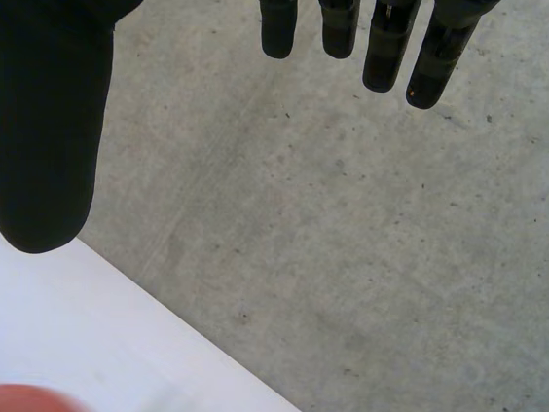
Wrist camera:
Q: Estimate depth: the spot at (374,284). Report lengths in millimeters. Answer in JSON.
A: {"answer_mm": 667}
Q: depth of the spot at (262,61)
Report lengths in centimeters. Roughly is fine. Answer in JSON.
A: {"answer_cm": 70}
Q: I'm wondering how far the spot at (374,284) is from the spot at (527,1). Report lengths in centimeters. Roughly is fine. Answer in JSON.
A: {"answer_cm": 53}
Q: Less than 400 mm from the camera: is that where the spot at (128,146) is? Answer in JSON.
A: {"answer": false}
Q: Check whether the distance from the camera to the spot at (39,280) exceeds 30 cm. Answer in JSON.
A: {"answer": true}
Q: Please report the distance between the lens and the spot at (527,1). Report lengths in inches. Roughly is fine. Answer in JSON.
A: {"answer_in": 25}
